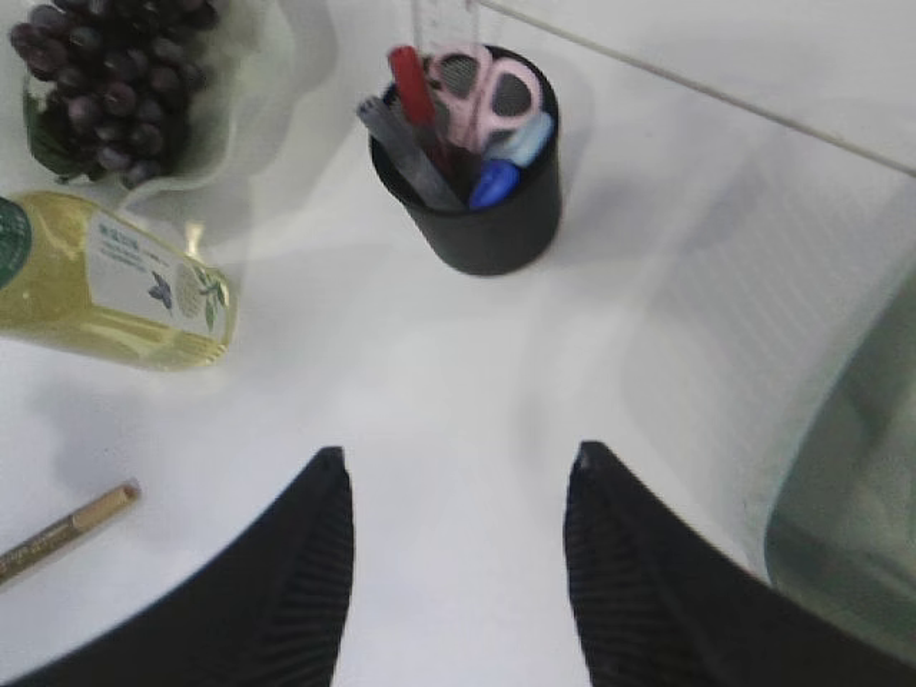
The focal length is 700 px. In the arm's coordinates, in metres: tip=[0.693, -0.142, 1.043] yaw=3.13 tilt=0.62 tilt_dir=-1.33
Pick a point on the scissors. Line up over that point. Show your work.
Scissors: pixel (494, 89)
Where the gripper would land: (531, 446)
Error right in the picture ≈ -0.007 m
Error up in the picture ≈ 0.154 m
Picture right, in the arm's axes = (cos(yaw), sin(yaw)) = (cos(3.13), sin(3.13)) = (-1.000, 0.012)
Picture up, in the arm's axes = (-sin(yaw), cos(yaw)) = (-0.012, -1.000)
Move = error right × picture right + error up × picture up = -0.007 × (-1.000, 0.012) + 0.154 × (-0.012, -1.000) = (0.005, -0.154) m
Goal = tip + move = (0.693, -0.142) + (0.005, -0.154) = (0.698, -0.296) m
Length of the move = √(0.005² + (-0.154)²) = 0.154 m
Already lined up (within 0.02 m)? 0.154 ≥ 0.02, so no
